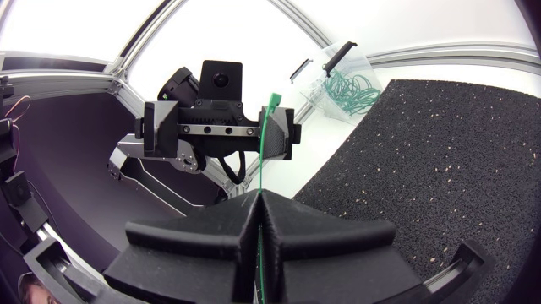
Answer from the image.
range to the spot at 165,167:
1.76 m
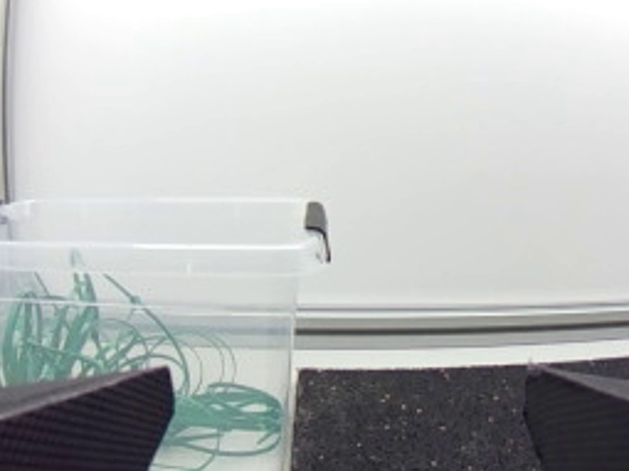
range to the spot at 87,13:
0.58 m
